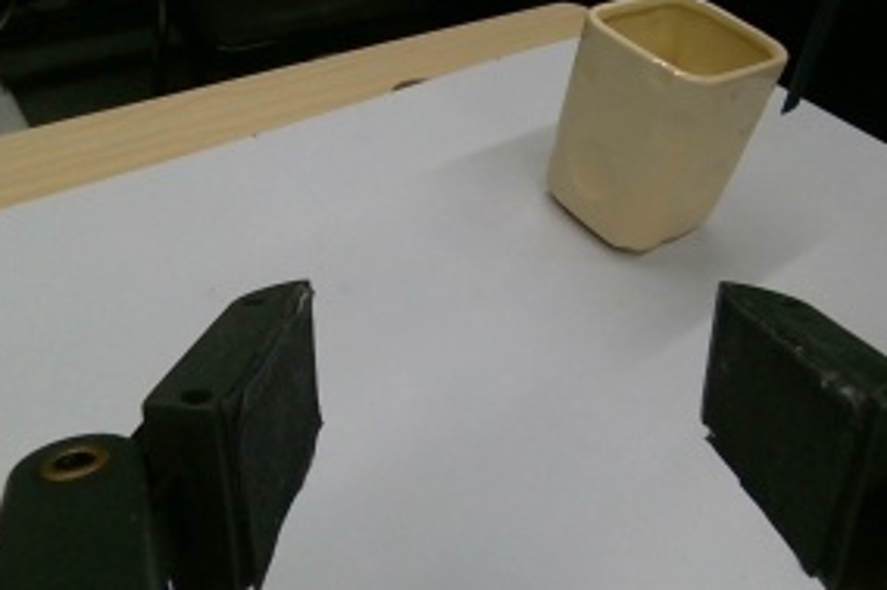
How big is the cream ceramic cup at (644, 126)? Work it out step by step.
True size: about 13.3 cm
Opposite edges: (594, 232), (704, 1)
Size in pixels = sqrt((704 - 594)^2 + (232 - 1)^2) = 256 px
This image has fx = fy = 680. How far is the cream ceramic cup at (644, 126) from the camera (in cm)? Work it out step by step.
Depth = focal length * true size / size in pixels = 680 * 13.3 / 256 = 35.3 cm
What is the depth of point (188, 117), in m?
0.46
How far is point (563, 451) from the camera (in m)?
0.29
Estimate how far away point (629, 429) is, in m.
0.30
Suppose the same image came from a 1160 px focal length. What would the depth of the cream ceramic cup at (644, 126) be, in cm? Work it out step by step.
Depth = focal length * true size / size in pixels = 1160 * 13.3 / 256 = 60.3 cm
